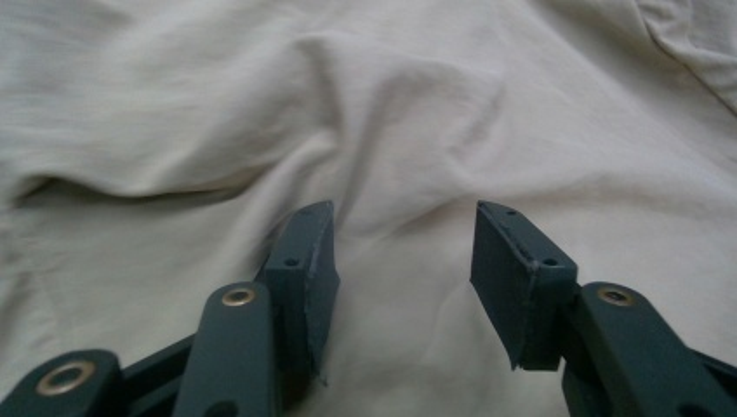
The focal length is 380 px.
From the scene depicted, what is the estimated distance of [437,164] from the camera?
0.13 metres

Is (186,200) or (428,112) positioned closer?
(186,200)

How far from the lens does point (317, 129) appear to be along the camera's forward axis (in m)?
0.12

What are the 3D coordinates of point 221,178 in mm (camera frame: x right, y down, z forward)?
(-40, -8, 103)

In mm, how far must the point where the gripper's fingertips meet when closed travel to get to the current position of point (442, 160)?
32

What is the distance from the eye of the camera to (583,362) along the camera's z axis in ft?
0.21

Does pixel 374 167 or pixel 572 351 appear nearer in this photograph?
pixel 572 351

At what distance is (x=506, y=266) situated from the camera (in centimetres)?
7.9

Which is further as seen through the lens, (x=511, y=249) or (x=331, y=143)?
(x=331, y=143)

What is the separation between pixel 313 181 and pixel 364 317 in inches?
1.61

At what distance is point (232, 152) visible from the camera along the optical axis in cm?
10.4

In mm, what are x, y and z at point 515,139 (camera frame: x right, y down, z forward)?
(61, -29, 157)

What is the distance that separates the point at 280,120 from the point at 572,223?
0.374 ft

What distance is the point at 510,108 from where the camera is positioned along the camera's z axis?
16.6 centimetres

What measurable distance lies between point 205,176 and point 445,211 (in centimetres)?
7.2

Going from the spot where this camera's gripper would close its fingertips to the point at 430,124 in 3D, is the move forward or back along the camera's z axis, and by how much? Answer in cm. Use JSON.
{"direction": "forward", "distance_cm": 2.6}

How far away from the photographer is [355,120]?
11.9 centimetres

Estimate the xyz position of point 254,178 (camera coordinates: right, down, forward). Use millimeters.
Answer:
(-33, -9, 110)

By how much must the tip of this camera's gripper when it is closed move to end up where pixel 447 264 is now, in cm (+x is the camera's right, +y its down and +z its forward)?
(1.3, 0.9, -0.5)

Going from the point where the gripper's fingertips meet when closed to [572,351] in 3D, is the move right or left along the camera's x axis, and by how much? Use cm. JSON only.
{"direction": "right", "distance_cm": 2.7}

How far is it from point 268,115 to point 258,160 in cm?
1.4

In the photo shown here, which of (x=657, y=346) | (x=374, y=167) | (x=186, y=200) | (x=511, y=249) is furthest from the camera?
(x=374, y=167)

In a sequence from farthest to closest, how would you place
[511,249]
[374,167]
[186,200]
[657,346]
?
1. [374,167]
2. [186,200]
3. [511,249]
4. [657,346]

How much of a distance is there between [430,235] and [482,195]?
0.03 m

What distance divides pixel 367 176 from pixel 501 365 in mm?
65

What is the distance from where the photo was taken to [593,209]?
0.15m

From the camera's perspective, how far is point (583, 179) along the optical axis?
149mm
